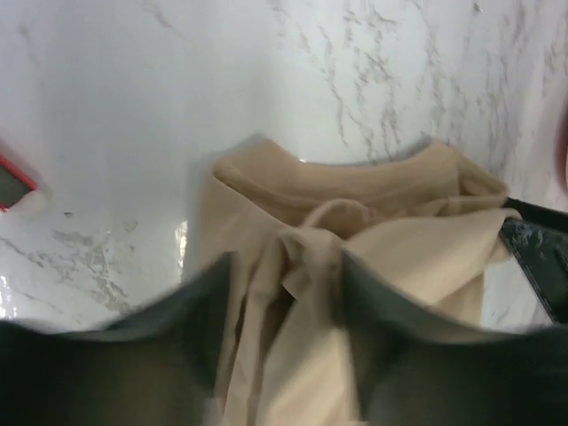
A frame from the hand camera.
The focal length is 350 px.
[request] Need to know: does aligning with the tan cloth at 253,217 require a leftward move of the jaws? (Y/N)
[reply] Y
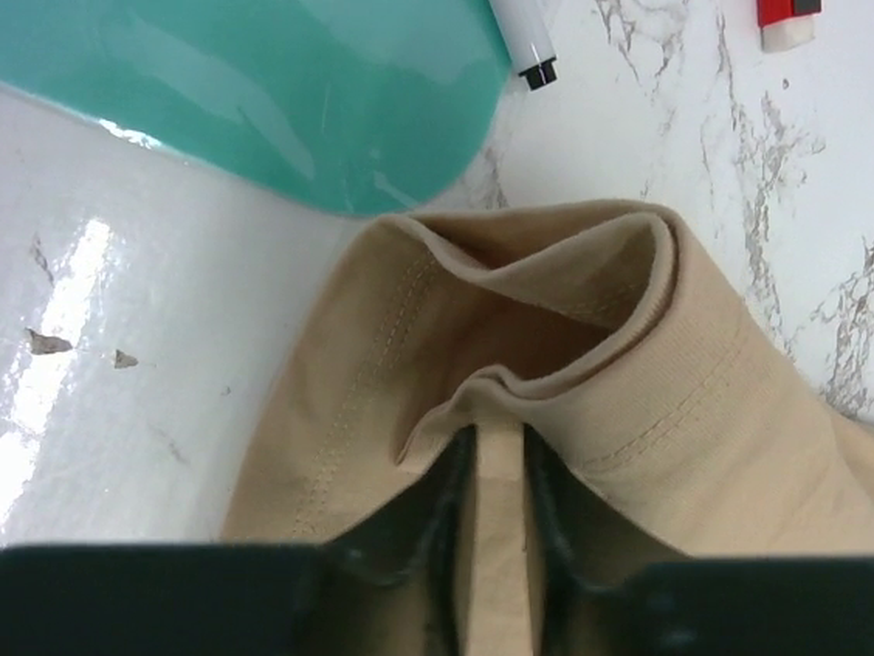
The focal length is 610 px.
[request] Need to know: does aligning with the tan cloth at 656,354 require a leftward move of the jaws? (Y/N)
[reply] N
